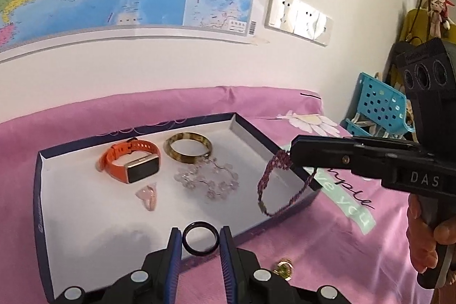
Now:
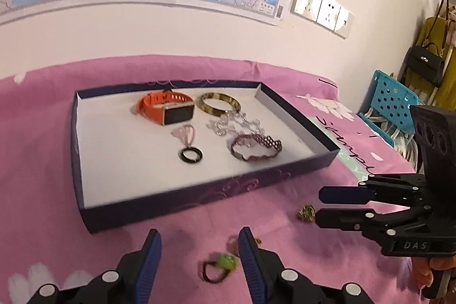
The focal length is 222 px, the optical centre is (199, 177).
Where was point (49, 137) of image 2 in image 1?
[18, 203]
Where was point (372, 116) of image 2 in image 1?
[360, 120]
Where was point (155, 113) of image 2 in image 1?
[118, 172]
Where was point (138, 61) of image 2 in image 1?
[103, 104]
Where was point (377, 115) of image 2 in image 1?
[364, 119]
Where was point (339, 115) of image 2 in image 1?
[323, 132]
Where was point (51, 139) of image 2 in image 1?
[20, 206]
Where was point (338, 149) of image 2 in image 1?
[320, 186]
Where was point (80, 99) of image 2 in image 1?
[44, 159]
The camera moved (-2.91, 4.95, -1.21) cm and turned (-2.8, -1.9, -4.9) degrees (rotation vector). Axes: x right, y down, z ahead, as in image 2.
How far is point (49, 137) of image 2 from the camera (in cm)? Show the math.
In image 1: (18, 203)
Lens distortion: too large to triangulate
Depth ≈ 21.1 cm
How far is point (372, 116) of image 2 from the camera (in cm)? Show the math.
In image 1: (360, 120)
Lens distortion: too large to triangulate
Depth ≈ 70.3 cm
